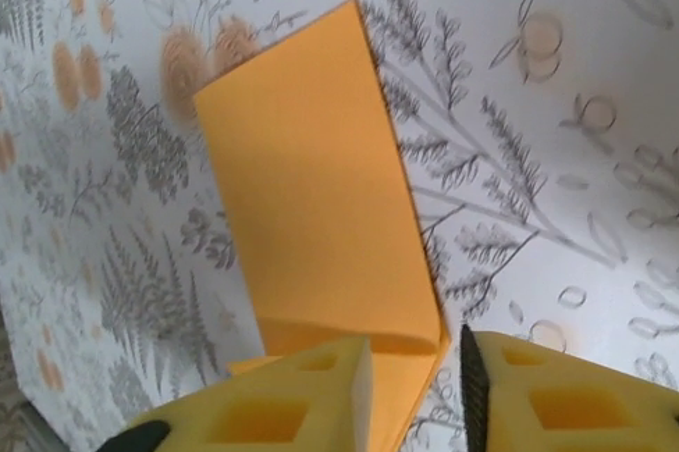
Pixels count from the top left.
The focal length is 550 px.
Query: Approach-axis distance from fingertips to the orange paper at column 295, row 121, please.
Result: About 0.095 m, forward only.
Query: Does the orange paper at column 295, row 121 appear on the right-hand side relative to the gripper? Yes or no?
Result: no
